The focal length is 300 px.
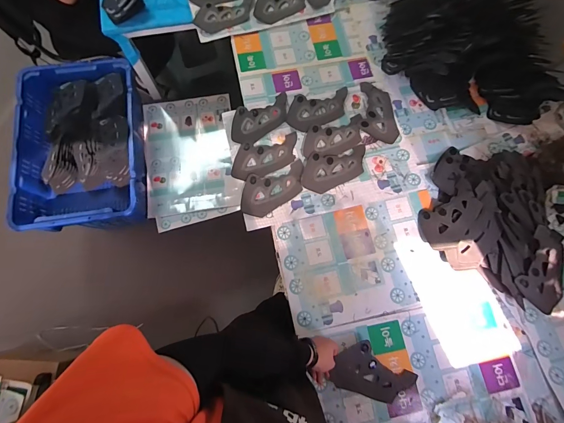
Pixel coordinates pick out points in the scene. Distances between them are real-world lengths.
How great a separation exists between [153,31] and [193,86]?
0.791 m

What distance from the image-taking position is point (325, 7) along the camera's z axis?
3.483ft

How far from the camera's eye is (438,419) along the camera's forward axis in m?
0.774

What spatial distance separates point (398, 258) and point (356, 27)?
822 millimetres

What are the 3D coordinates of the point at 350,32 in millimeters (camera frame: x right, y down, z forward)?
(245, -632, 1059)

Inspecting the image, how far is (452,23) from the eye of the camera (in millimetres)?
1001

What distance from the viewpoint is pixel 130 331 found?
0.342 m

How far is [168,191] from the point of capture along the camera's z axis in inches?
50.35

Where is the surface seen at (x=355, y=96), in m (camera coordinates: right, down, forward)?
(0.244, -0.379, 0.986)

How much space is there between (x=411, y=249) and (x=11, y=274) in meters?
1.866

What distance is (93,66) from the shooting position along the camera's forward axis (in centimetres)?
125.5

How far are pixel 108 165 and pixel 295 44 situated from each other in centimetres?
80.7

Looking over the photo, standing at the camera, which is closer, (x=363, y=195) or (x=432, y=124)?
(x=363, y=195)

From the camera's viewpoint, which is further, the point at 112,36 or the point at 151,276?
the point at 151,276

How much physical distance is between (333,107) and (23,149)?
1199 mm

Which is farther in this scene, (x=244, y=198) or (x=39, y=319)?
(x=39, y=319)

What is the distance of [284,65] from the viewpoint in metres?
0.999

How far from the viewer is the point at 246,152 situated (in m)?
0.907

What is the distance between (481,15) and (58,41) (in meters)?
1.763

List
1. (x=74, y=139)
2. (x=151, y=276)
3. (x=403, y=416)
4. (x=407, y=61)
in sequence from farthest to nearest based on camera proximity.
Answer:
1. (x=151, y=276)
2. (x=74, y=139)
3. (x=407, y=61)
4. (x=403, y=416)

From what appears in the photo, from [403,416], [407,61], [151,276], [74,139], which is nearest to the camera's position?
[403,416]

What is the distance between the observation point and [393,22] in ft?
3.450

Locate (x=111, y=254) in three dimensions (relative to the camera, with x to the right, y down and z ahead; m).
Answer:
(-1.033, 0.263, 1.815)
